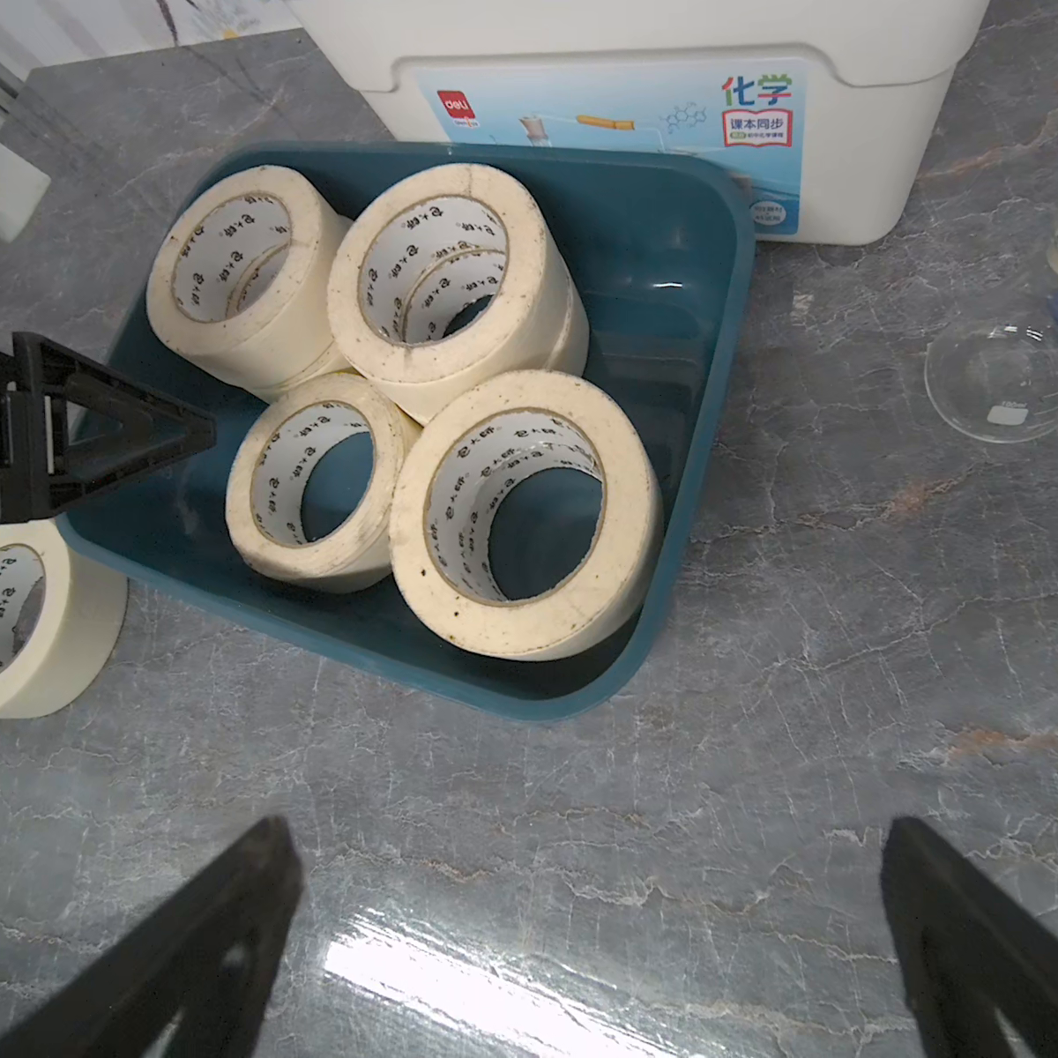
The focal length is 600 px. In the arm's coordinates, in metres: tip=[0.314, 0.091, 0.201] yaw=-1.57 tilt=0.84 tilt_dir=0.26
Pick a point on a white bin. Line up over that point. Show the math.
White bin: pixel (639, 139)
Spot straight below the gripper: (700, 783)
Gap right in the image: about -0.006 m
Gap up in the image: about 0.261 m
Image right, in the arm's axes = (cos(yaw), sin(yaw)) = (cos(-1.57), sin(-1.57)) = (0.001, -1.000)
Image up, in the arm's axes = (-sin(yaw), cos(yaw)) = (1.000, 0.001)
Move = gap right * image right + gap up * image up = -0.006 * (0.001, -1.000) + 0.261 * (1.000, 0.001) = (0.261, 0.006) m
Target = tip + move = (0.314, 0.091) + (0.261, 0.006) = (0.575, 0.097) m
Length of the move = sqrt(0.261^2 + 0.006^2) = 0.261 m
Lined up before moving (within 0.02 m)? 0.261 >= 0.02, so no
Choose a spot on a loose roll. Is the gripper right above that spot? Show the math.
Loose roll: pixel (26, 676)
Spot straight below the gripper: (700, 783)
Gap right in the image: about -0.386 m
Gap up in the image: about 0.045 m
Image right, in the arm's axes = (cos(yaw), sin(yaw)) = (cos(-1.57), sin(-1.57)) = (0.001, -1.000)
Image up, in the arm's axes = (-sin(yaw), cos(yaw)) = (1.000, 0.001)
Move = gap right * image right + gap up * image up = -0.386 * (0.001, -1.000) + 0.045 * (1.000, 0.001) = (0.045, 0.386) m
Target = tip + move = (0.314, 0.091) + (0.045, 0.386) = (0.359, 0.477) m
Length of the move = sqrt(0.045^2 + 0.386^2) = 0.389 m
Lined up (within 0.02 m)? 0.389 >= 0.02, so no
